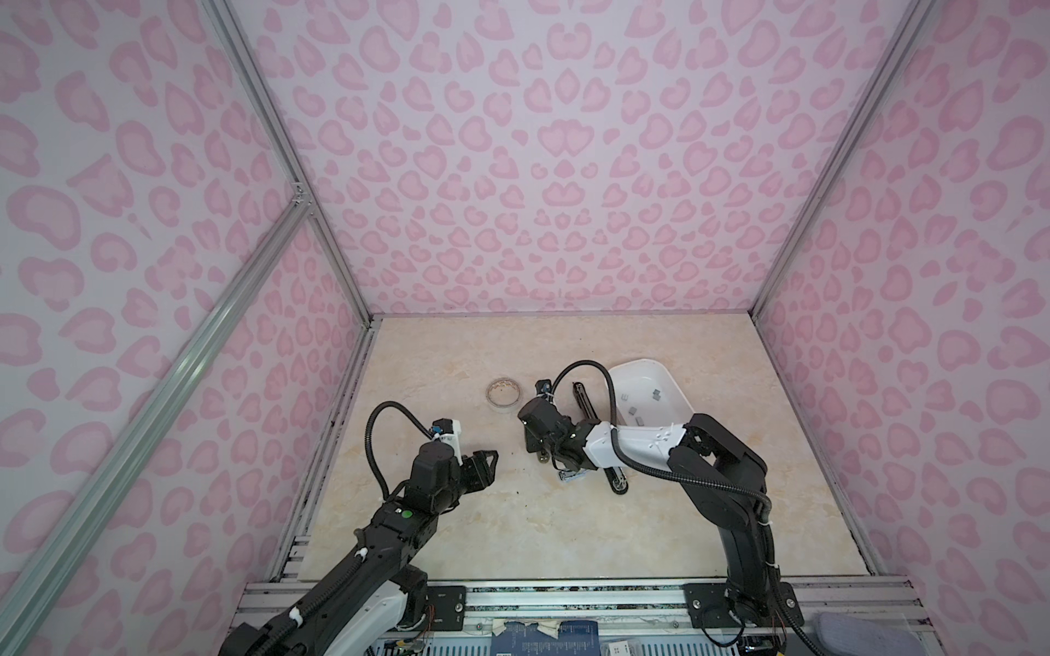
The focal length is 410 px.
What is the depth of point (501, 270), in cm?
115.4
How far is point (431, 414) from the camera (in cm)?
103.3
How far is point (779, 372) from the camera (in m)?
1.15
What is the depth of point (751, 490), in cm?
51.4
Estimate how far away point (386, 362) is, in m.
1.13
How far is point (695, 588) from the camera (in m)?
0.77
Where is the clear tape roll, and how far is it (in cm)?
(502, 392), 105.6 cm
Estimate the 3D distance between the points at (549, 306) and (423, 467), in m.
0.72
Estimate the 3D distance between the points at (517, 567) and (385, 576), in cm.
31.9
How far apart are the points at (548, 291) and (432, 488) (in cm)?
71.2
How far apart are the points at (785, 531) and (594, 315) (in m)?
0.70
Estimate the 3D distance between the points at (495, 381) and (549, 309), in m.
0.32
